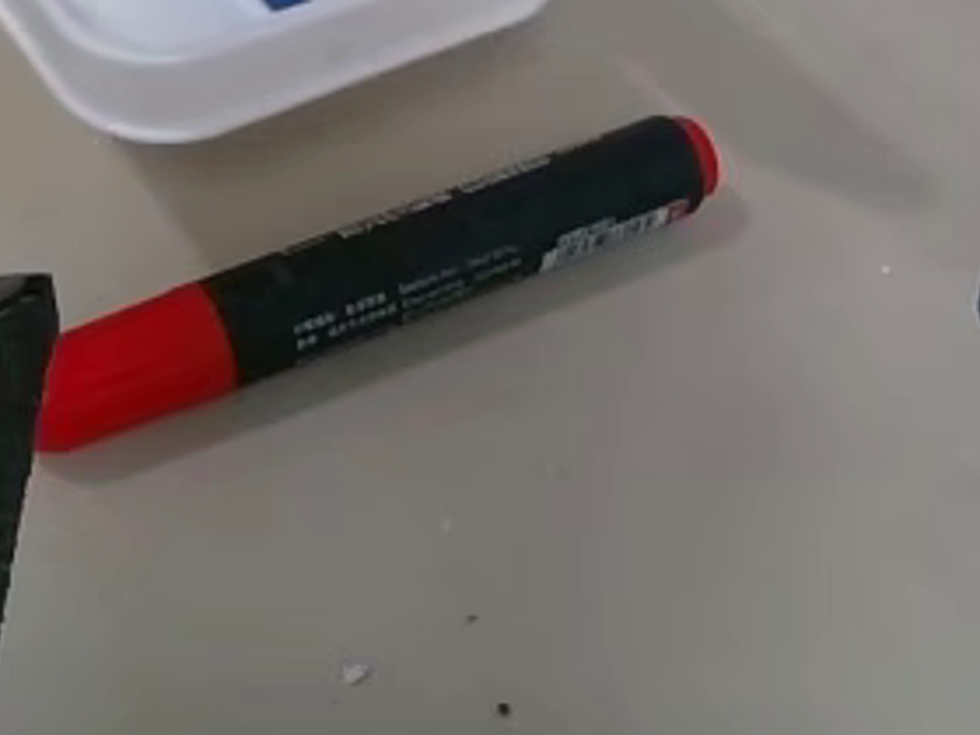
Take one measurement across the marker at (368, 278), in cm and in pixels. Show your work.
Physical size ≈ 1.7 cm
Endpoints: (350, 226), (388, 332)
Size in the image = √((388 - 350)² + (332 - 226)²) = 113 px
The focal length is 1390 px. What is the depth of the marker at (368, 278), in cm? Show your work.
Depth = focal length × physical size / size in the image = 1390 × 1.7 / 113 = 20.9 cm
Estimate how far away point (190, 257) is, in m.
0.234
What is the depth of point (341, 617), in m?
0.191
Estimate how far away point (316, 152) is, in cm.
25.1
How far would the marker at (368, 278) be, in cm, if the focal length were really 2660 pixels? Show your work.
Depth = focal length × physical size / size in the image = 2660 × 1.7 / 113 = 40.0 cm
